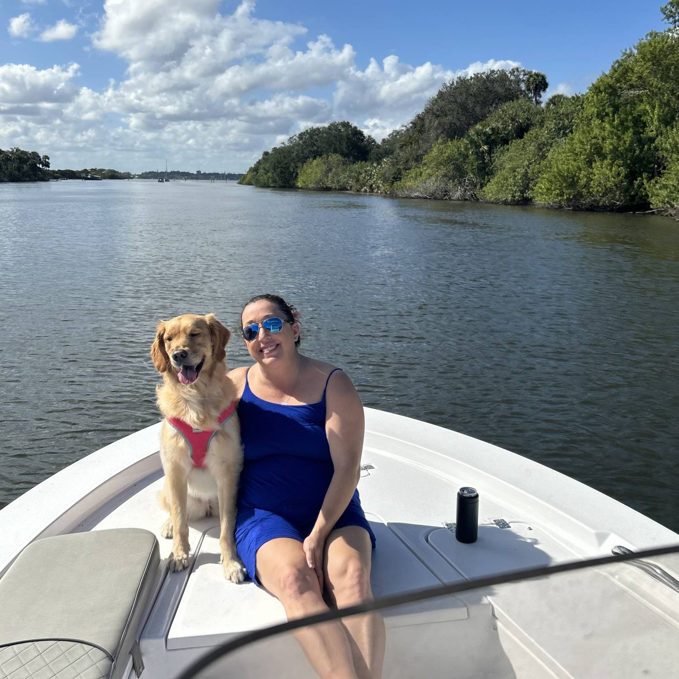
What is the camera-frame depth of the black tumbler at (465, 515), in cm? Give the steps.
Edge pixels: (468, 486), (466, 544)
Real size parallel to the image plane ≈ 30.1 cm
Apparent size = √((468 − 466)² + (544 − 486)²) = 58 px
Focal length ≈ 640 px
Depth = focal length × real size ÷ apparent size = 640 × 30.1 ÷ 58 = 332.1 cm
